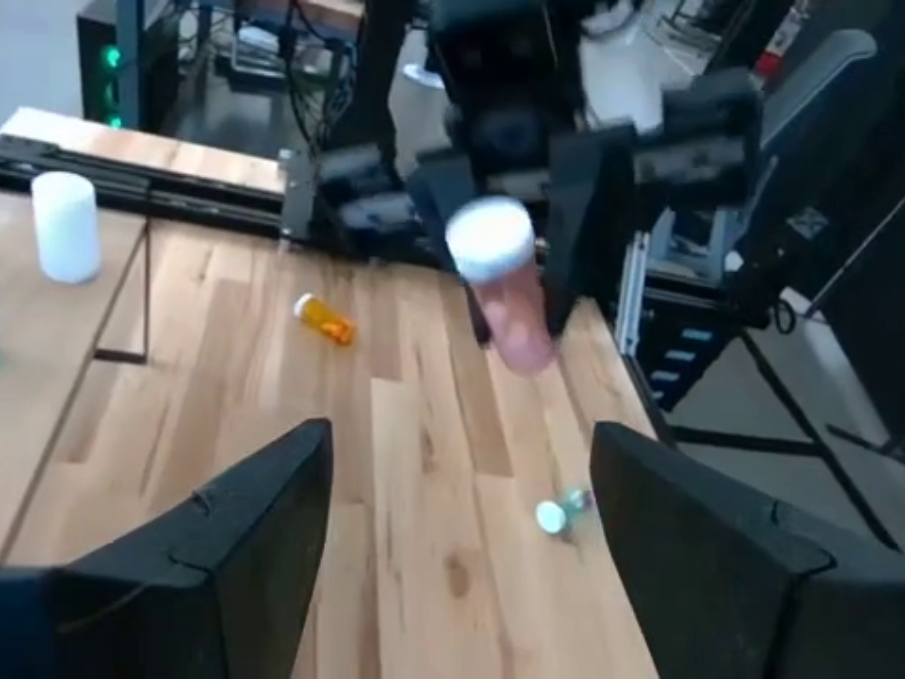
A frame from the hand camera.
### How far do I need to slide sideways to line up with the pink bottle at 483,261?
Maybe 1.1 cm to the right.

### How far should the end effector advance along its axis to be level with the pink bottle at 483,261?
Looks like 10.0 cm.

